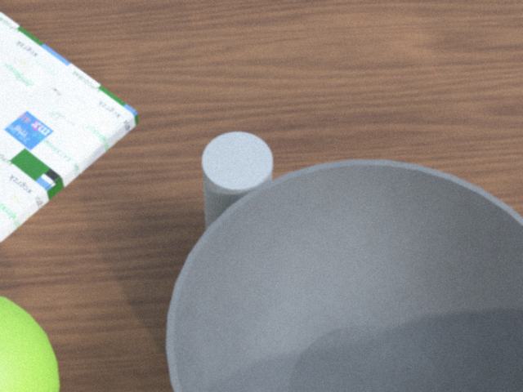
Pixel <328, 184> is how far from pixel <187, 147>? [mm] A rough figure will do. Around 106 mm.
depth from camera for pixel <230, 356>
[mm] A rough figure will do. Around 523 mm.
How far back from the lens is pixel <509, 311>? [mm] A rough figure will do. Around 526 mm.
